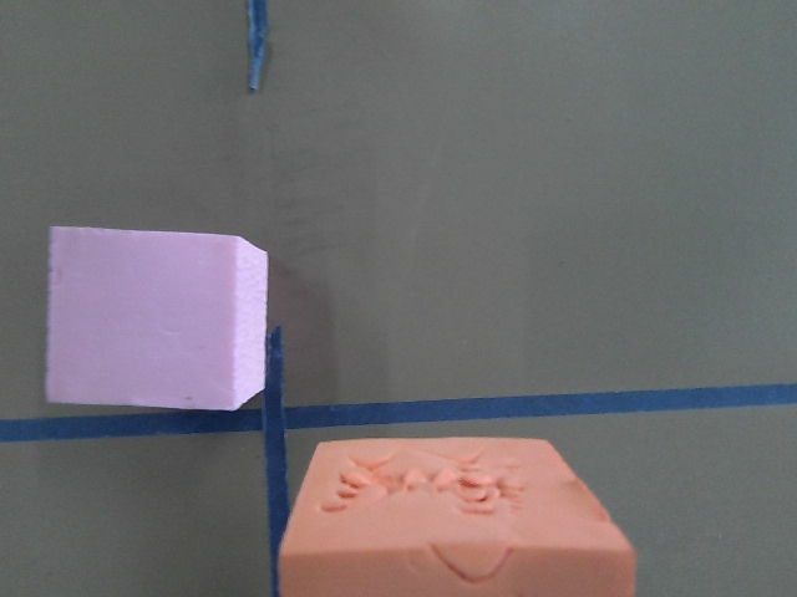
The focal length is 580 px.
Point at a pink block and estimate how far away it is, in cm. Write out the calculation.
Pixel: (156, 317)
Endpoints: (49, 314), (264, 324)
Apparent size = √((264 - 49)² + (324 - 314)²) = 215 px
Actual size ≈ 7.5 cm
Distance = focal length × actual size / apparent size = 580 × 7.5 / 215 = 20.2 cm
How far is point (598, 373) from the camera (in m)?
0.258
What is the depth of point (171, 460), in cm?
24.1
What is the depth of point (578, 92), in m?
0.256
